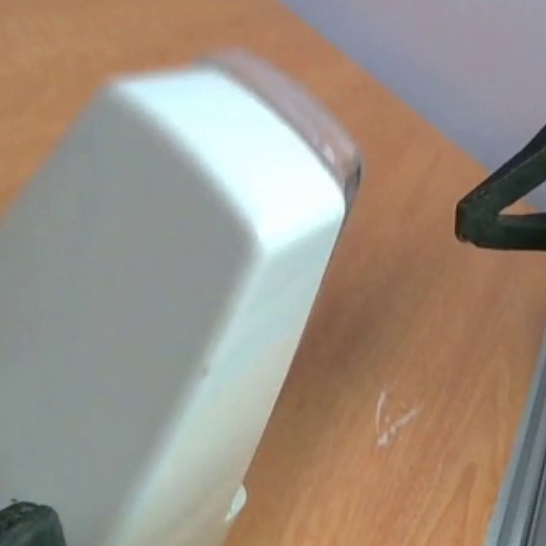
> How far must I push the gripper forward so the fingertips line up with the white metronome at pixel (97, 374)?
about 3.0 centimeters
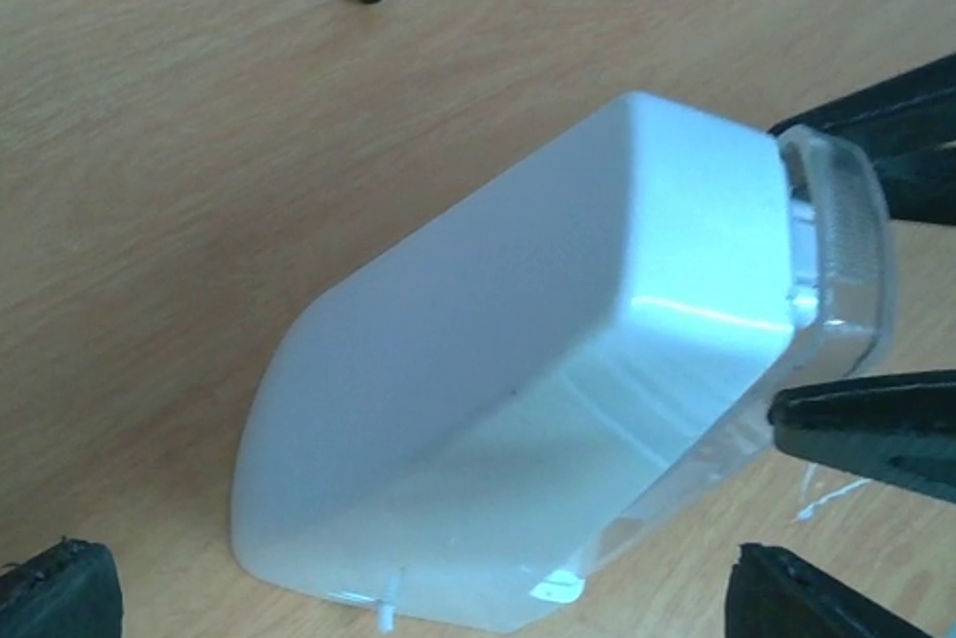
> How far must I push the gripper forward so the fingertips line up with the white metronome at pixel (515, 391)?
about 2.9 centimeters
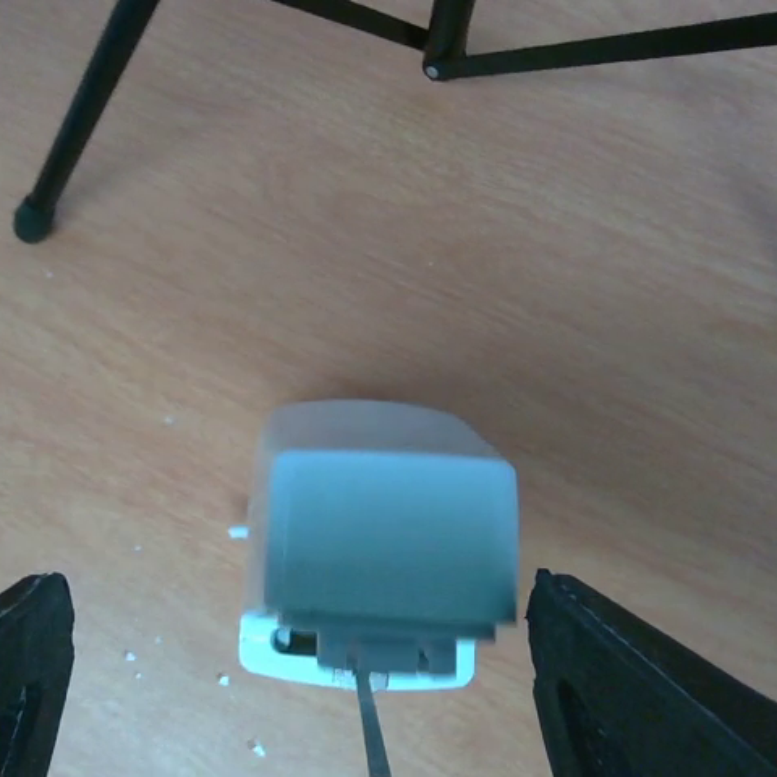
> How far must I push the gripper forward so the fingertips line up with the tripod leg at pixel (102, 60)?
about 19.6 centimeters
